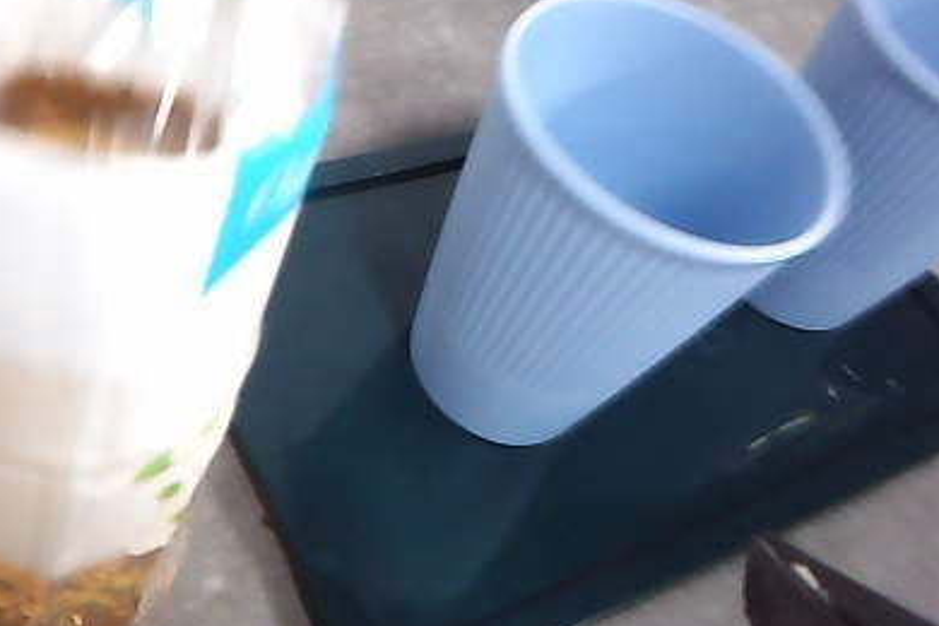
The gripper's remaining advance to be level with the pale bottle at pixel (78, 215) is 19 mm.
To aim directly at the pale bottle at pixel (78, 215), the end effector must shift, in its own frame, up.
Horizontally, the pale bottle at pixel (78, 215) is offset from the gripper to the left.
